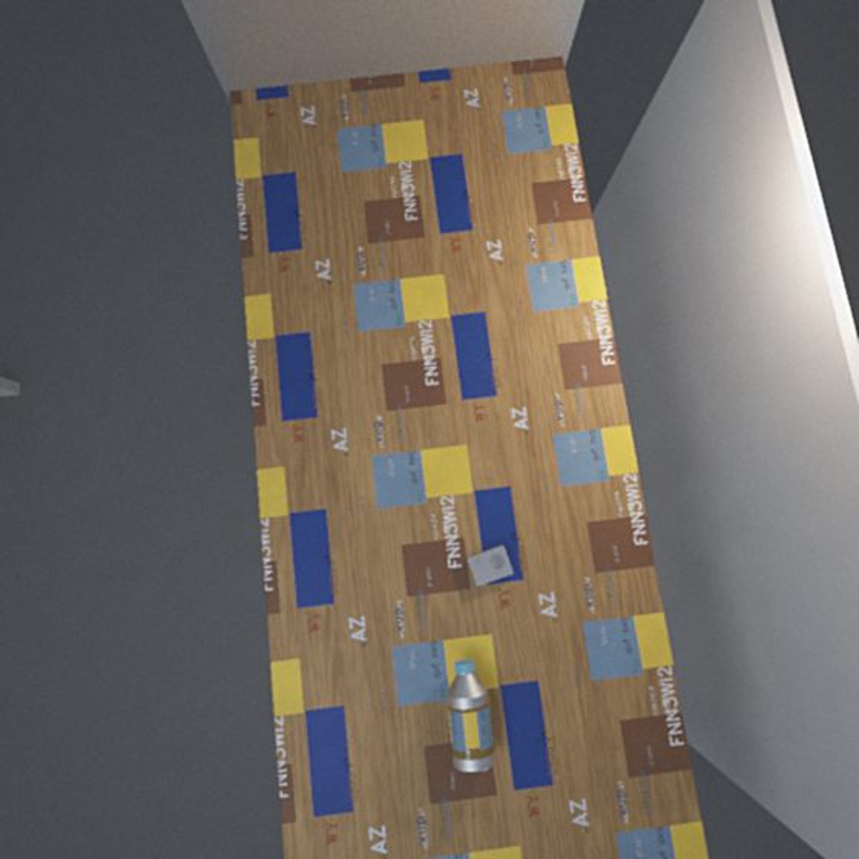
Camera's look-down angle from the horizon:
80 deg
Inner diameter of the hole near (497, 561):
0.023 m
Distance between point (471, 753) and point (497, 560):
0.277 m
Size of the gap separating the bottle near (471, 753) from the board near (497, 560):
0.109 m
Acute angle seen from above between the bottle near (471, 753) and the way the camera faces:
6 deg
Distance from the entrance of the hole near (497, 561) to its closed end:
0.007 m
